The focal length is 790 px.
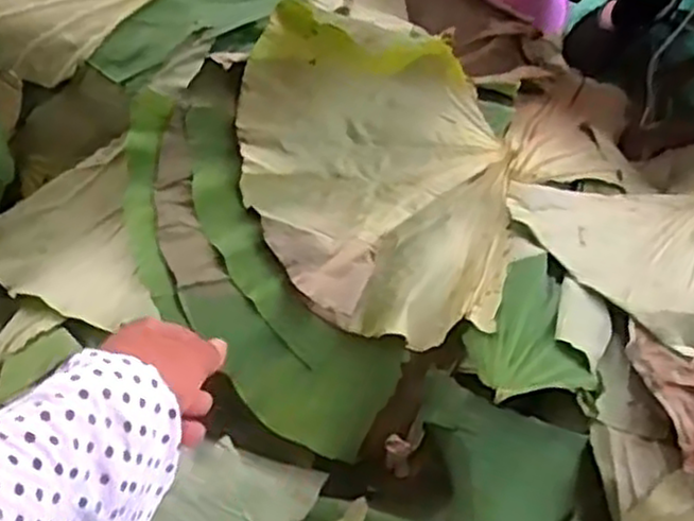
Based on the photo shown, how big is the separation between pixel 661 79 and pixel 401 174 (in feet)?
1.963

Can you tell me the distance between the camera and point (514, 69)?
95.6 cm

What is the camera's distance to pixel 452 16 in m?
0.985

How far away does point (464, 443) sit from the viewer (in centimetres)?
68.9

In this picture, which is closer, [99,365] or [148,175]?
[99,365]

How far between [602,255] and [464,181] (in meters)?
0.157

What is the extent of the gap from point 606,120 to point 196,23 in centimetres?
56.5

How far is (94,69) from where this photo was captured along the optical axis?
823 mm

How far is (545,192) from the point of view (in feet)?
2.794

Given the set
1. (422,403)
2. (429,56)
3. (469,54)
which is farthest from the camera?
(469,54)

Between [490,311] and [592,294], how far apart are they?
108mm

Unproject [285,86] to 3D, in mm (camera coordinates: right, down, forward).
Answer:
(-61, -174, 791)

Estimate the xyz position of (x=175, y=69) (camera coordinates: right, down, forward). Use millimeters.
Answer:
(-179, -200, 828)

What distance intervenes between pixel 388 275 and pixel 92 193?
0.318 meters

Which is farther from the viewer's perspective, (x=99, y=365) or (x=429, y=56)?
(x=429, y=56)

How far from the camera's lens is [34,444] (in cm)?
36.2

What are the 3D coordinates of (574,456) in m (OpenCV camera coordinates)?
(0.200, 0.172, 0.695)

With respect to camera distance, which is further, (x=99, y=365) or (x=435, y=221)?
(x=435, y=221)

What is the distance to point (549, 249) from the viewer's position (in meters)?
0.786

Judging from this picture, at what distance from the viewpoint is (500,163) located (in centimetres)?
83.9

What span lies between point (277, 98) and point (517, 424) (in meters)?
0.388

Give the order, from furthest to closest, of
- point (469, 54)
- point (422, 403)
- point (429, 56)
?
point (469, 54) > point (429, 56) > point (422, 403)

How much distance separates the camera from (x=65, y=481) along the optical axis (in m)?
0.370
